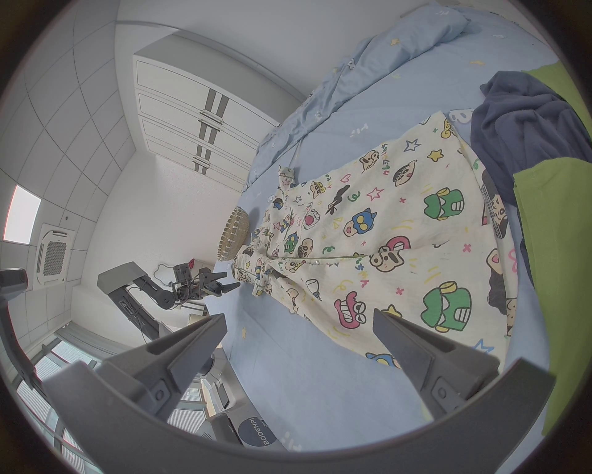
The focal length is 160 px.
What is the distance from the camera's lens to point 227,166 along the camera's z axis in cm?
184.0

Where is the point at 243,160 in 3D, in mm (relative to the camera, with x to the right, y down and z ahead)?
(-606, -891, 1698)

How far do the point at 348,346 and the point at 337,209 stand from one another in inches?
8.28

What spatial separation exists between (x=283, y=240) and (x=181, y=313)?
3.559 meters

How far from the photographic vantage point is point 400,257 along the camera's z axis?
14.8 cm

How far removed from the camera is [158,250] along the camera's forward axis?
2461mm

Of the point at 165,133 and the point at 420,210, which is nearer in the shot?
the point at 420,210

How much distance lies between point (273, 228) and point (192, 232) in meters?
2.782

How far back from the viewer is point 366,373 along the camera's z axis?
0.139 meters

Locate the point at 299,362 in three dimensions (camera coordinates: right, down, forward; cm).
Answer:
(0.7, 20.3, 21.8)

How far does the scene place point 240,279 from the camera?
1.528ft

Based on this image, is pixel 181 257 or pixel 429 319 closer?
pixel 429 319

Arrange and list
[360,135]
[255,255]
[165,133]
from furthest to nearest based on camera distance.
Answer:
[165,133] > [255,255] > [360,135]

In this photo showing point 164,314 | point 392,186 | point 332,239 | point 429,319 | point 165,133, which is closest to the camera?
point 429,319

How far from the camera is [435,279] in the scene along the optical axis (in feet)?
0.402

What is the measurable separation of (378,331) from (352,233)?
171mm

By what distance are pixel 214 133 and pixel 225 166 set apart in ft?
1.786

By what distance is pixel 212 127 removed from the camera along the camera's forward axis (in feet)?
4.119

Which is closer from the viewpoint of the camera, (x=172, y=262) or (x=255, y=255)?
(x=255, y=255)

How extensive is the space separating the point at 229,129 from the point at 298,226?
4.888ft

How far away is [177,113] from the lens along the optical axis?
3.512 ft

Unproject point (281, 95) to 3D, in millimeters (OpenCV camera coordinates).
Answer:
(-127, -1338, 1191)

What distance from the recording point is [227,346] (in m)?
0.451
